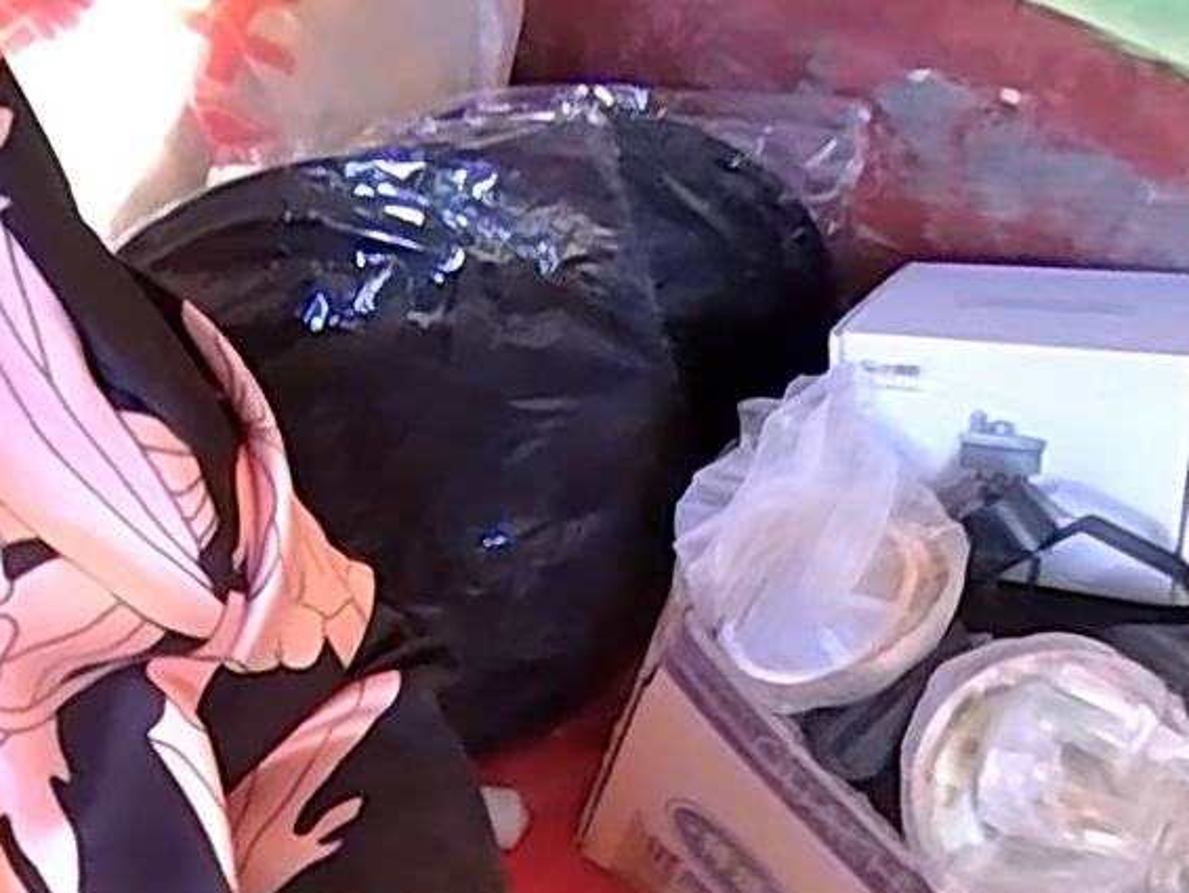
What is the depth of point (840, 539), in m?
0.598
